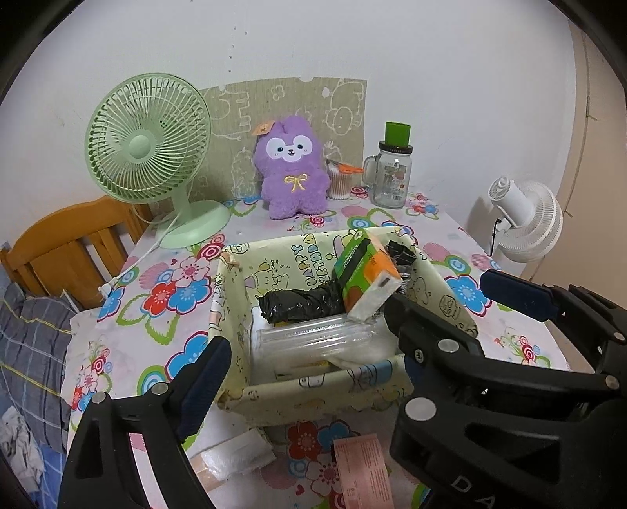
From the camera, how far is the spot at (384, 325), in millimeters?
223 mm

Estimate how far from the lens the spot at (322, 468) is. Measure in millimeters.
159 mm

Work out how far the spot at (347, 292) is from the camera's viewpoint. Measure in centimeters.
20.5 cm

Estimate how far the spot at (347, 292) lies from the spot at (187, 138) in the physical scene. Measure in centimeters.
30.5 cm

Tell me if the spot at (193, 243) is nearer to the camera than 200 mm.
No

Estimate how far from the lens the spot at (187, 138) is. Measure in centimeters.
27.0 cm

